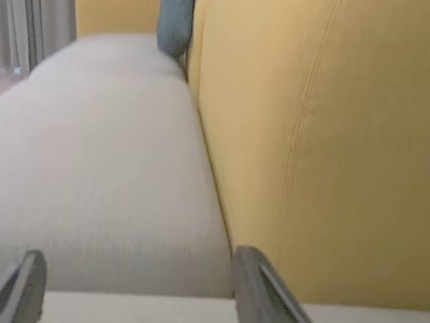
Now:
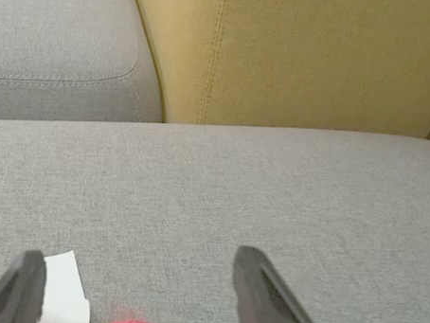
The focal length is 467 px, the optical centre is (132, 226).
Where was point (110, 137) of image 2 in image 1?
[177, 319]
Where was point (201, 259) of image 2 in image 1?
out of view
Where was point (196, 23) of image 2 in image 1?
[262, 207]
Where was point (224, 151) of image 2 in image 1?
out of view
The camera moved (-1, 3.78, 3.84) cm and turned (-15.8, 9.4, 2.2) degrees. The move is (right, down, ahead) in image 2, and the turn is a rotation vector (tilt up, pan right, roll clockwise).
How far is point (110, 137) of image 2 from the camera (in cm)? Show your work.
Same point in image 1: (177, 319)
Lens distortion: small
With the camera's turn undone = (177, 319) rotated by (15.8, -9.4, -2.2) degrees = (101, 188)
Shift in y = 188 − 137 = 51 px
Pixels from centre = 188 − 226 = -38 px
Depth = (focal length × move down − pixels from centre × move ahead) ÷ shift = (467 × 3.78 − (-38) × 3.84) ÷ 51 = (1765.26 − (-145.92)) ÷ 51 = 1911.18 ÷ 51 = 37.5 cm
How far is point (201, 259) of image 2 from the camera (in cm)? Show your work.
Same point in image 1: out of view, so can't triangulate
Estimated depth ≈ 26.2 cm
